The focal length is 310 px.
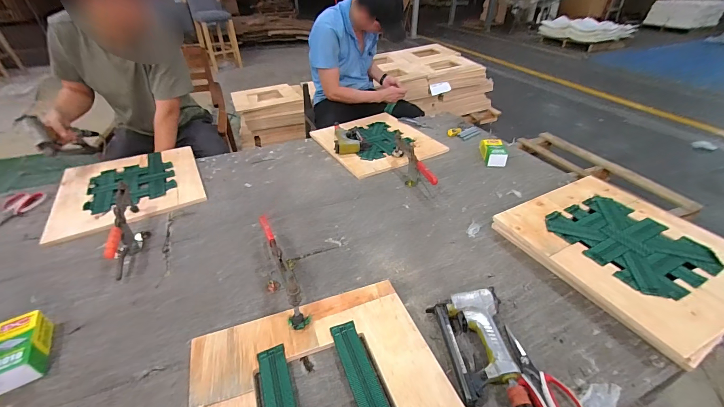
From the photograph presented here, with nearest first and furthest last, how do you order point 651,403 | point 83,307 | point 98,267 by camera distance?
point 83,307
point 98,267
point 651,403

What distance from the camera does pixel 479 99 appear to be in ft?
8.01

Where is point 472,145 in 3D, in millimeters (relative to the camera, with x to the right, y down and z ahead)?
(437, -228, 1240)

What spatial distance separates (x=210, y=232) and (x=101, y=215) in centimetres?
34.0

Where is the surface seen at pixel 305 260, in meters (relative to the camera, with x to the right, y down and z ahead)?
(-0.138, 0.139, 0.770)

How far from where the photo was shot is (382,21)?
1360 millimetres

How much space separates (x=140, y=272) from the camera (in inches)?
29.15

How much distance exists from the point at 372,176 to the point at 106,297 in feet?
2.54

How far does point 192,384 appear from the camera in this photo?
1.724 feet

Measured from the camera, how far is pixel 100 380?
0.55 metres

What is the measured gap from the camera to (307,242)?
823 mm

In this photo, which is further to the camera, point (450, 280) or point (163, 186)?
point (163, 186)

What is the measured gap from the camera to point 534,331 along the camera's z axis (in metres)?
0.61

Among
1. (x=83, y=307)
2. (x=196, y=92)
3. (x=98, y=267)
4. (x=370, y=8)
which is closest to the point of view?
(x=83, y=307)

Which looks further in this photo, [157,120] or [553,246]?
[157,120]

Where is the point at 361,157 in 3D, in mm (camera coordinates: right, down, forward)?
(-1, -168, 1157)

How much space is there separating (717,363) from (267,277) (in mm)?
1470

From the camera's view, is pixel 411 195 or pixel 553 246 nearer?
pixel 553 246

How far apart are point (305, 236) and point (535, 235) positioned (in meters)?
0.57

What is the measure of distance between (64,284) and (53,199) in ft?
1.31

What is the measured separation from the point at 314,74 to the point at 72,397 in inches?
57.51

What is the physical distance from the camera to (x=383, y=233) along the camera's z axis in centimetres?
83.9

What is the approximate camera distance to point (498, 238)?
0.81 m
